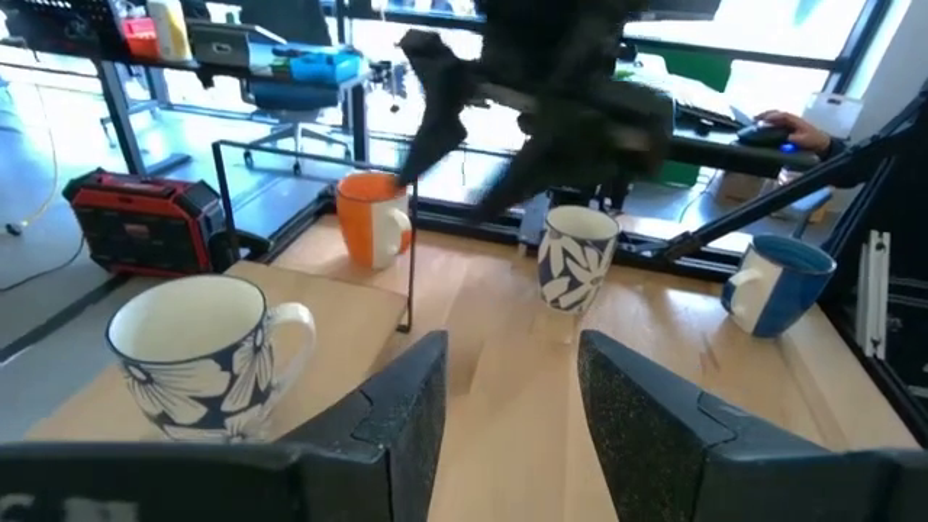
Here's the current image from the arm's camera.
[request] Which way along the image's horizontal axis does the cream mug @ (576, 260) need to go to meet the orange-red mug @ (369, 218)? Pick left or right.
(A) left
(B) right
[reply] (A) left
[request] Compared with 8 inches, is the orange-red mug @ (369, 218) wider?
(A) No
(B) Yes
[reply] (A) No
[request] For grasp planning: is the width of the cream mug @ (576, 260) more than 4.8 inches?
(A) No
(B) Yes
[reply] (A) No
